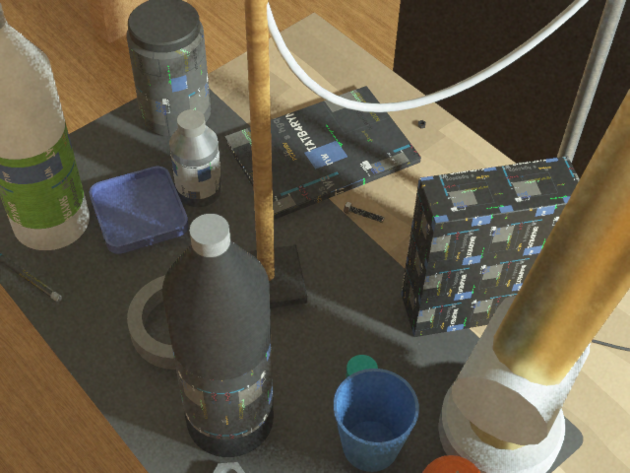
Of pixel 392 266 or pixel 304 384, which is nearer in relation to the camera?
pixel 304 384

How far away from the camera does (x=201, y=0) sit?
251.6 cm

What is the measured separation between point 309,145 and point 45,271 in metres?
0.347

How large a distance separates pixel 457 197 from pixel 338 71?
43.8cm

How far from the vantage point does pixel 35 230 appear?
109.7 centimetres

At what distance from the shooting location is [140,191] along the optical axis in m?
1.177

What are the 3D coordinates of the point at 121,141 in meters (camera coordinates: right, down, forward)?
(-0.239, -0.117, 1.229)

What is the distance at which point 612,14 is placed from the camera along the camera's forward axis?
866 mm

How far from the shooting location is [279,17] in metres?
2.483

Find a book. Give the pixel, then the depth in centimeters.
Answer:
[327, 152], 121.0 centimeters

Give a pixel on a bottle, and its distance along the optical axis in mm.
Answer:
[220,340], 804 mm

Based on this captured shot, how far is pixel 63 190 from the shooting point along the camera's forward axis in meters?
1.068

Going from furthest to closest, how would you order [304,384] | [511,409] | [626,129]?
[304,384]
[511,409]
[626,129]

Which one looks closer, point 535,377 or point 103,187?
point 535,377

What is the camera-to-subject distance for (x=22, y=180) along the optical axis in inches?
40.54

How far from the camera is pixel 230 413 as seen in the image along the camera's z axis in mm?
906

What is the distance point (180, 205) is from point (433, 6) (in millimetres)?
561

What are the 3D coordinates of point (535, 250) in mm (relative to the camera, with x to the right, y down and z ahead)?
(217, 14, 978)

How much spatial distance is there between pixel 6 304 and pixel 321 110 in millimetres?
979
